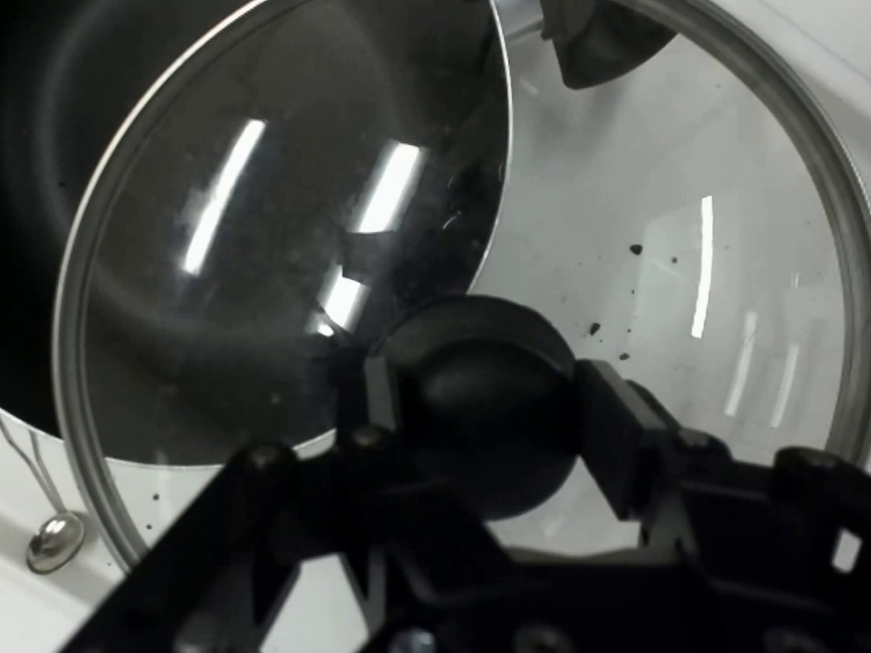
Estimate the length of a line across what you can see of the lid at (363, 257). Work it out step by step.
True span: about 24.5 cm
Opposite edges: (58, 301), (860, 187)
Span in the image = sqrt((860 - 58)^2 + (301 - 187)^2) = 810 px
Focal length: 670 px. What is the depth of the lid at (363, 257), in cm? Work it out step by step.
Distance from the camera = focal length * true span / span in the image = 670 * 24.5 / 810 = 20.3 cm
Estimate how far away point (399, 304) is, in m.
0.214
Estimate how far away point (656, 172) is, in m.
0.333
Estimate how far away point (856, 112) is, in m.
0.305
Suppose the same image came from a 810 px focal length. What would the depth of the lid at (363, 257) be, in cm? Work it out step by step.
Distance from the camera = focal length * true span / span in the image = 810 * 24.5 / 810 = 24.5 cm
